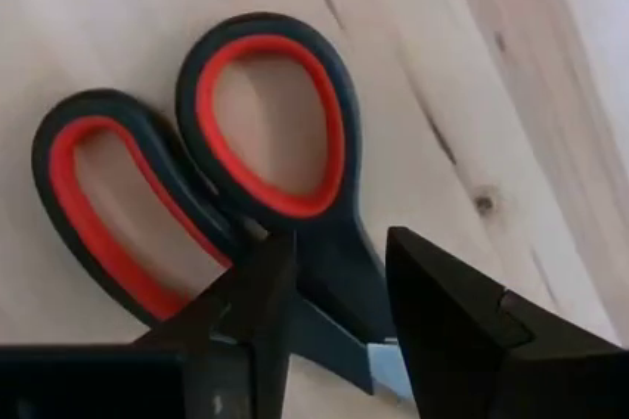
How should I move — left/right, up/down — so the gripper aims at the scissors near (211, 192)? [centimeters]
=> Left 3.2 centimeters, up 1.3 centimeters.
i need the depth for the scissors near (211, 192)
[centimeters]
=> 11.0 centimeters.
